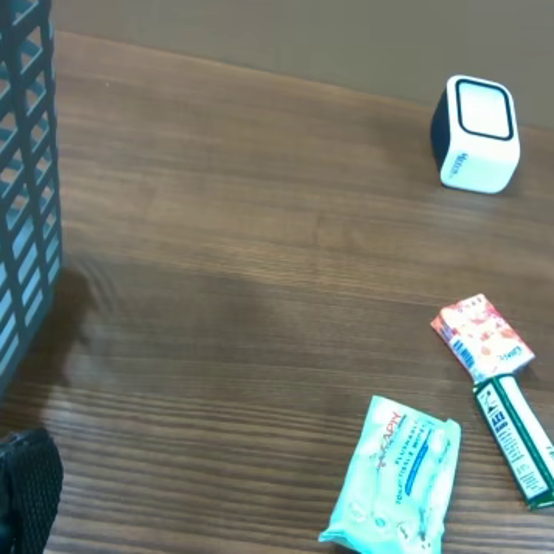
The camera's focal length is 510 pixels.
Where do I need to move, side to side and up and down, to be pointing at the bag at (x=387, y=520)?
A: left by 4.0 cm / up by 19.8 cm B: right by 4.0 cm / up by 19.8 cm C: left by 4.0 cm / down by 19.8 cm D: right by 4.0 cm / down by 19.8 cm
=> D: right by 4.0 cm / down by 19.8 cm
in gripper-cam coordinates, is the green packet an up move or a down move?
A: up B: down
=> B: down
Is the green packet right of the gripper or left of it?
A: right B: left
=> A: right
